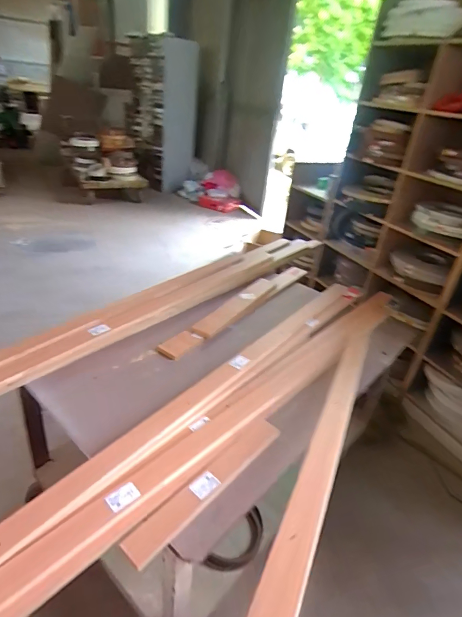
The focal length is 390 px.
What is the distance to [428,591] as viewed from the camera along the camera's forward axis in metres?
1.441

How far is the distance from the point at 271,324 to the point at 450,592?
1.178 meters

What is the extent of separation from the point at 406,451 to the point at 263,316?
110.7 cm

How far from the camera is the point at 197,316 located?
4.724ft

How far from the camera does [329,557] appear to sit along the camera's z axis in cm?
161.5

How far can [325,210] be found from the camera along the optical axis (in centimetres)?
256.4

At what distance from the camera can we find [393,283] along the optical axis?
2.112m

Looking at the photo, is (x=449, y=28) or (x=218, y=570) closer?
(x=218, y=570)

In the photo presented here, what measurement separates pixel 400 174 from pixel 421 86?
41.1 cm

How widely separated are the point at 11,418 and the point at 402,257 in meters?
2.182

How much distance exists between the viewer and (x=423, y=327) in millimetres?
2006

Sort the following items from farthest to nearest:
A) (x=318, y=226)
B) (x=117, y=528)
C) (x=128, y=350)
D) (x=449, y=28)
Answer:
(x=318, y=226) → (x=449, y=28) → (x=128, y=350) → (x=117, y=528)

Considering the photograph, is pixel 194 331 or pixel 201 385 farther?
pixel 194 331

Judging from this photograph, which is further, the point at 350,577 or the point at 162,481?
the point at 350,577

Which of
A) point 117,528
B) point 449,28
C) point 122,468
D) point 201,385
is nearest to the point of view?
point 117,528

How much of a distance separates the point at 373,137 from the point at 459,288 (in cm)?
88.6

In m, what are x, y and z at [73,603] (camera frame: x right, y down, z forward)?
(-0.510, 0.955, 1.255)

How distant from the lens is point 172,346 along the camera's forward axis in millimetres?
1257

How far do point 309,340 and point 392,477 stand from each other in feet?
3.179

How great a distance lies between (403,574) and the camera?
1504 millimetres

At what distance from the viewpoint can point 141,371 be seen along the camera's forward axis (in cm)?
114.9

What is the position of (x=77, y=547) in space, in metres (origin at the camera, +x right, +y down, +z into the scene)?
(-0.282, 0.438, 0.709)

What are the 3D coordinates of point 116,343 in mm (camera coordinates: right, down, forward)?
(-377, 113, 1270)
